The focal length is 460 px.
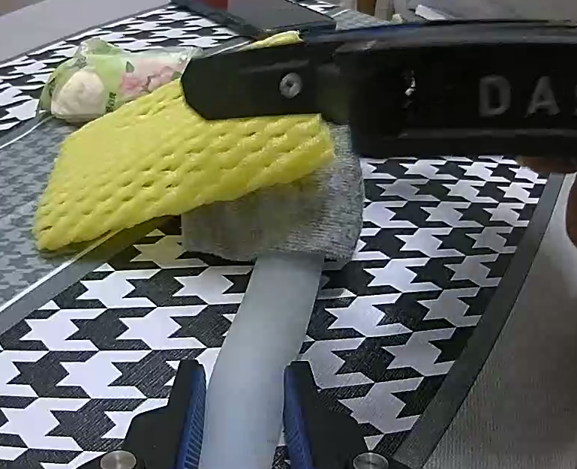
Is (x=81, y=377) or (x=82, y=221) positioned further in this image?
(x=82, y=221)

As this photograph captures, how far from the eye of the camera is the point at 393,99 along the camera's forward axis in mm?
71

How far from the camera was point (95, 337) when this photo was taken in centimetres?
13.5

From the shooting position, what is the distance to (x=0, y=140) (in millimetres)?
213

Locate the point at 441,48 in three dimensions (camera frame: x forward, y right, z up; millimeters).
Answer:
(65, 24, 29)

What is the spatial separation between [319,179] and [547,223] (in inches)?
5.15

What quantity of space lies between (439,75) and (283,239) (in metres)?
0.089

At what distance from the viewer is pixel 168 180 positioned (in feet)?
0.472

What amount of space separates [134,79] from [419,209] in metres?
0.147

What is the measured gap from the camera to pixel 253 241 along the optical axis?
0.153 meters

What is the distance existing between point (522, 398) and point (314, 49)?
124 millimetres

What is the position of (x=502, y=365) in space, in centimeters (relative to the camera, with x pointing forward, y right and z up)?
(14.2, 7.4, -4.3)

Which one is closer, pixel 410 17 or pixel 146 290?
pixel 146 290

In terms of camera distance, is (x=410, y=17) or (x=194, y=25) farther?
(x=410, y=17)

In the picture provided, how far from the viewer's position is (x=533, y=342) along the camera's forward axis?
5.89 inches

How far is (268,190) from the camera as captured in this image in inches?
5.77

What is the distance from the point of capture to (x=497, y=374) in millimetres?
139

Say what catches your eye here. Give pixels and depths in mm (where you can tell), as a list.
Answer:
- white foam strip (270, 335): 132 mm
- yellow net (180, 170)
